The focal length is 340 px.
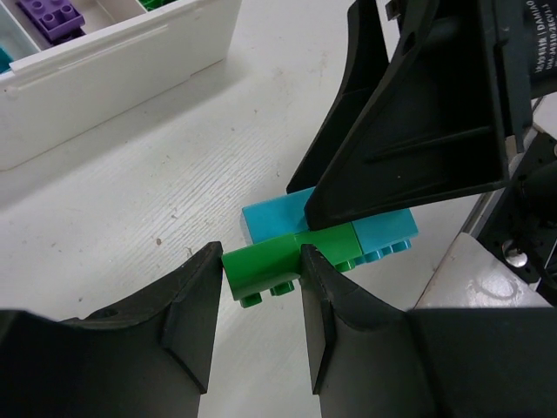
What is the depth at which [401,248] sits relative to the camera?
0.168m

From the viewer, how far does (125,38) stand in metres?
0.240

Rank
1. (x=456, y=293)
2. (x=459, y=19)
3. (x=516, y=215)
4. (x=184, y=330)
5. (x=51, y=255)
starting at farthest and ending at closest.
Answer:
1. (x=516, y=215)
2. (x=456, y=293)
3. (x=51, y=255)
4. (x=459, y=19)
5. (x=184, y=330)

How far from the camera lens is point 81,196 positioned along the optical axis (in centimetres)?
27.9

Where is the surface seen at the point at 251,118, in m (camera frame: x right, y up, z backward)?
(-0.029, 0.096, -0.343)

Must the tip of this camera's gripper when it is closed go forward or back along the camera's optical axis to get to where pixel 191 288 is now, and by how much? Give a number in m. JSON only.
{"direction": "back", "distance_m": 0.057}

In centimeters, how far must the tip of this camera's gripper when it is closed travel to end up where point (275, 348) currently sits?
15.4

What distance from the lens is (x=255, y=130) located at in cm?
33.9

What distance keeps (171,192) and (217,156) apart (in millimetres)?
55

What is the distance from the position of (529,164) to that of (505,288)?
0.164m

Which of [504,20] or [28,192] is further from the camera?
[28,192]

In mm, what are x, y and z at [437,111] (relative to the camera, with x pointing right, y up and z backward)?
(65, 42, -140)

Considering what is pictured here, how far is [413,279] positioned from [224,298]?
0.584 feet

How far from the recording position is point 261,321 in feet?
0.911

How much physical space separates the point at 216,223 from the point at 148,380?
0.238 m

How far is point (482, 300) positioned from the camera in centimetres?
32.6

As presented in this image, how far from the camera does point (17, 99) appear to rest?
22.3 centimetres

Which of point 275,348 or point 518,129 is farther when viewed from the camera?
point 275,348

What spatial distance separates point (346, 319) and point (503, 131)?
0.359ft

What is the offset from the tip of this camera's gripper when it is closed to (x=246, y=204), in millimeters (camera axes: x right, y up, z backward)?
(-25, 25, -161)

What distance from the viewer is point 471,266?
0.337 metres

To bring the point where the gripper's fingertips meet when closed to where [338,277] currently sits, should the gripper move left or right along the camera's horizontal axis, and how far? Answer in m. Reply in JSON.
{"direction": "right", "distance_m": 0.023}

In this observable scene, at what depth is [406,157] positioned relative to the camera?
0.471 feet

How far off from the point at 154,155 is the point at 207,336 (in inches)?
9.24

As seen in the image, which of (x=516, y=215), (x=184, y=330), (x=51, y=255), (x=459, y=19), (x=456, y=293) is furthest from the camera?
(x=516, y=215)

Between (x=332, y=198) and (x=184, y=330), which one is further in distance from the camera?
(x=332, y=198)

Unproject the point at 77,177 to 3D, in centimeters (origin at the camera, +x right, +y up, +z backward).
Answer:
(-17.1, 3.1, -28.4)
